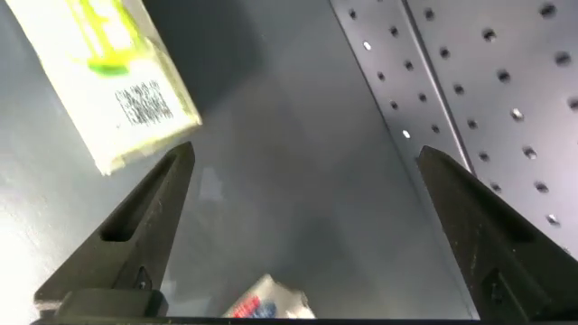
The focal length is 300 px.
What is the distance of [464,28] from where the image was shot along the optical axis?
0.529ft

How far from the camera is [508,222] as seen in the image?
0.082 m

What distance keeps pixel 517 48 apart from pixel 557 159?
6.9 centimetres

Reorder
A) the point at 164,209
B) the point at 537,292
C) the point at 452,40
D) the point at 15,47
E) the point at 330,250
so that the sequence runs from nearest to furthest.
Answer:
the point at 537,292 < the point at 164,209 < the point at 15,47 < the point at 452,40 < the point at 330,250

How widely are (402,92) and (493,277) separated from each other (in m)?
0.157

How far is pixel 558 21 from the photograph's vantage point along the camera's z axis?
134mm

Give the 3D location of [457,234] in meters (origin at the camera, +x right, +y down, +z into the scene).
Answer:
(0.056, 0.024, 0.096)

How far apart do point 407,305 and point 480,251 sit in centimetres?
20.5

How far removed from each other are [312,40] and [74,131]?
0.159 m

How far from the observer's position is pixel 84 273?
0.218 ft

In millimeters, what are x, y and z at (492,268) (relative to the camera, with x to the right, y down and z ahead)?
(56, 29, 78)

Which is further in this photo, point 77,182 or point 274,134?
point 274,134

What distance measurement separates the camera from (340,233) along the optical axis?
21.9 centimetres

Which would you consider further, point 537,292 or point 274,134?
point 274,134

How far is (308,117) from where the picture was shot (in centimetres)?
20.8

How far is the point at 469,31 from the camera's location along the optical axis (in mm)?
160

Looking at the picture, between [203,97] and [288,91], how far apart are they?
0.193ft

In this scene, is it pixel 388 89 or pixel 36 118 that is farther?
pixel 388 89

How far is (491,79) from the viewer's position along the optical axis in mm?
166

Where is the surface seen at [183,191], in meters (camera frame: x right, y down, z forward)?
(-0.039, 0.012, 0.114)

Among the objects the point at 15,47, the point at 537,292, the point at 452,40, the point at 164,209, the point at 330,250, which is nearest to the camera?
the point at 537,292

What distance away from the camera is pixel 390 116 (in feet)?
0.746

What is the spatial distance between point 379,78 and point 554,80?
0.099 metres
